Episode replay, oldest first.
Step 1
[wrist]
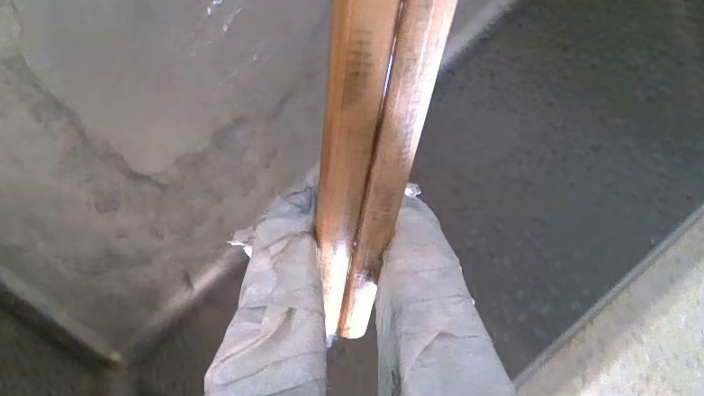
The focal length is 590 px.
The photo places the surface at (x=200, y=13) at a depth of 321 mm.
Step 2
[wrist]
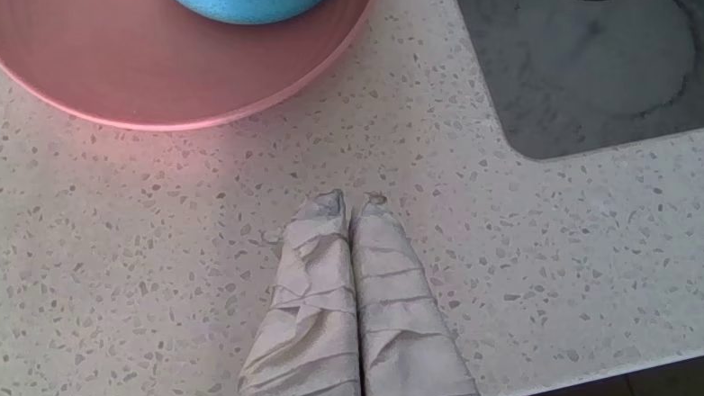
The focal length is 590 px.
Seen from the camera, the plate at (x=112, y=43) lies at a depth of 284 mm.
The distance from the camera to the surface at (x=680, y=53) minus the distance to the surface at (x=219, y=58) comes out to 44 mm.
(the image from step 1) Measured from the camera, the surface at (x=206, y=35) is 328 mm away.
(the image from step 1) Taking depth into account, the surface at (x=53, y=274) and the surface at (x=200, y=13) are 176 mm apart.
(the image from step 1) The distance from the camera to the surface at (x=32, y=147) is 316 mm.
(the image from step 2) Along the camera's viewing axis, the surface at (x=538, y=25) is 331 mm out.
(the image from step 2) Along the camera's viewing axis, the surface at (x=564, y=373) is 265 mm out.
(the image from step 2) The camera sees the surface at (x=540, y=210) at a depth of 292 mm.
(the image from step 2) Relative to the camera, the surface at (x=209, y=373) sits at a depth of 244 mm.
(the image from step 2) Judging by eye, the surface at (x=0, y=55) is 252 mm from the camera.
